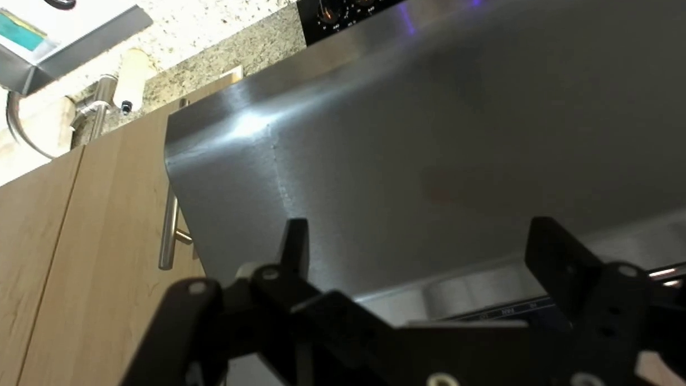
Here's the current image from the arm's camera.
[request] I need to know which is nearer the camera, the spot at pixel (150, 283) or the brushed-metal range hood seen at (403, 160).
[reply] The brushed-metal range hood seen at (403, 160) is in front.
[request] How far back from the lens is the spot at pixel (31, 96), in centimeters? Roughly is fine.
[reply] Around 120 centimeters.
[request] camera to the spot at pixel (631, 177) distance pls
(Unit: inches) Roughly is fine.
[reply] Estimated at 9 inches.
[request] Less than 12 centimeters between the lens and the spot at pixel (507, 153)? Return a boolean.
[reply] false
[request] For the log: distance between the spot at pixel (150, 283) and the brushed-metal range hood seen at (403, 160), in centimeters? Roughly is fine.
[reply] That's roughly 30 centimeters.
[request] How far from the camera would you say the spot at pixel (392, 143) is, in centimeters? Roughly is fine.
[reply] I'd say 21 centimeters.
